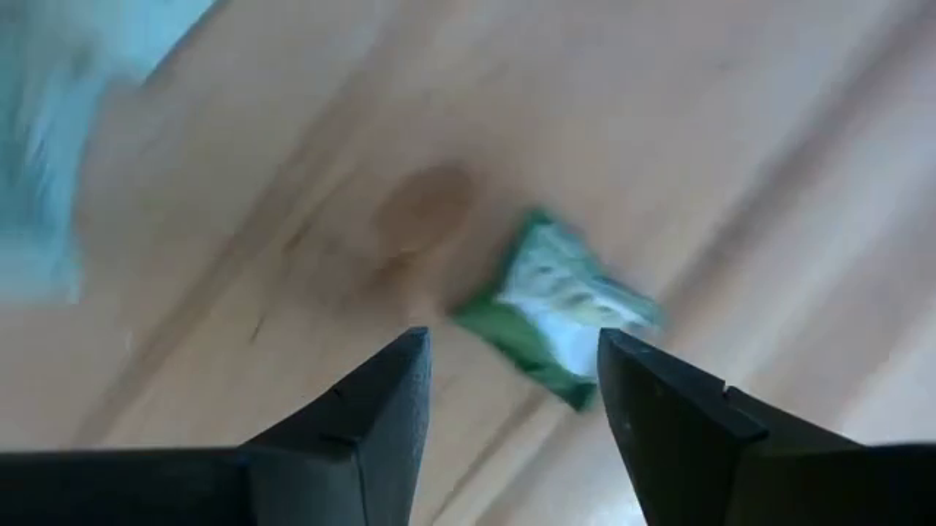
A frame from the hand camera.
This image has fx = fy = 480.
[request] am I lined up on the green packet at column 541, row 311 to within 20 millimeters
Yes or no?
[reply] yes
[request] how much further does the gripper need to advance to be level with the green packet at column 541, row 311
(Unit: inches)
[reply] 0.3
